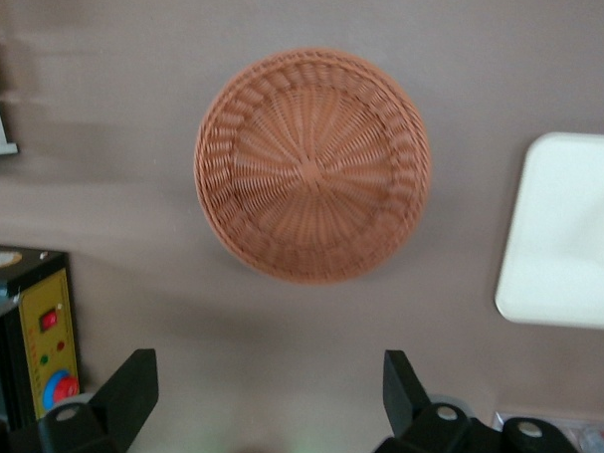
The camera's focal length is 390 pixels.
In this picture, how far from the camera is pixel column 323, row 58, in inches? ~17.3 inches
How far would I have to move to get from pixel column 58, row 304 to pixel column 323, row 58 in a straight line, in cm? ~49.8 centimeters
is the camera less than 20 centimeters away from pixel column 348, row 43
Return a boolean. False
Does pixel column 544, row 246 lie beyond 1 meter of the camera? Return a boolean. False
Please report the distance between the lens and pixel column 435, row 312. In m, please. ~0.572 meters
